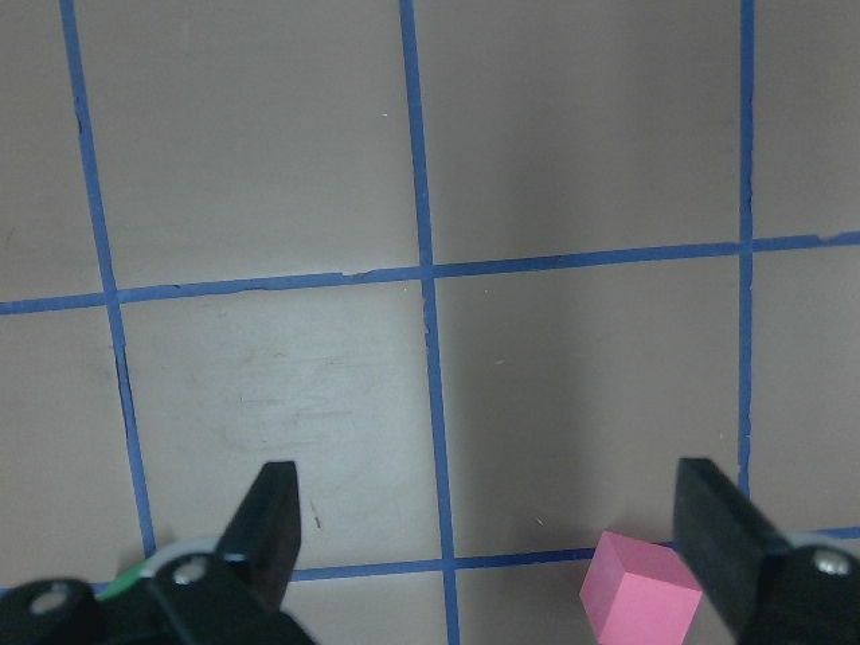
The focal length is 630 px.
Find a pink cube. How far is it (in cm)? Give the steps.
Location: (640, 594)
Opposite edges: (584, 582), (693, 612)
Span in the image = √((693 − 584)² + (612 − 582)²) = 113 px
True span ≈ 8.2 cm
Distance from the camera = focal length × true span / span in the image = 630 × 8.2 / 113 = 45.7 cm
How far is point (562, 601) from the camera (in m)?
0.52
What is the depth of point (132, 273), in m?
0.47
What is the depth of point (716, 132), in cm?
45.6
